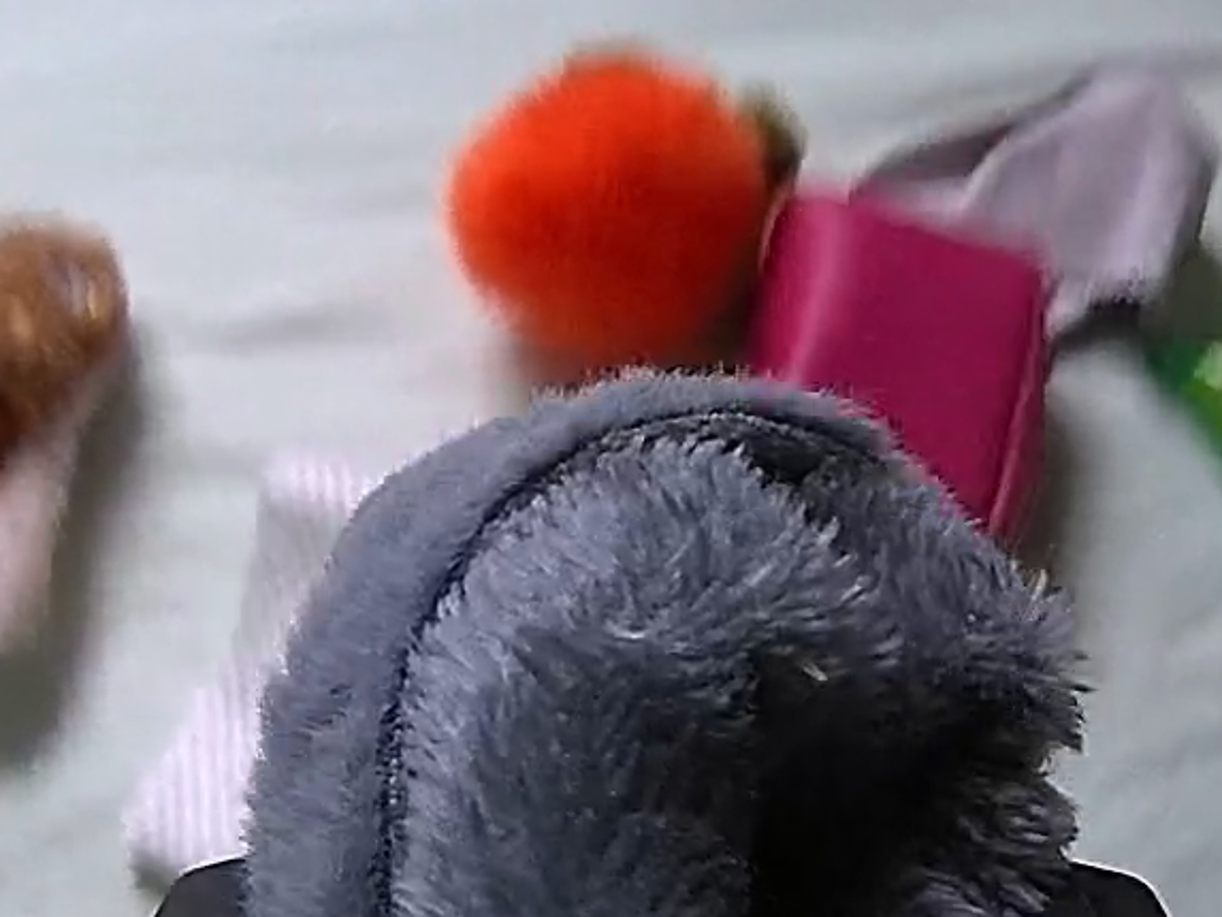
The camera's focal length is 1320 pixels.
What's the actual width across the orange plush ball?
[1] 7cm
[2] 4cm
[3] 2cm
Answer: [1] 7cm
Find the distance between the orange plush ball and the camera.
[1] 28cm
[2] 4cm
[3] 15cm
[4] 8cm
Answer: [1] 28cm
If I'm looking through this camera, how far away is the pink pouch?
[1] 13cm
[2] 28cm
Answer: [2] 28cm
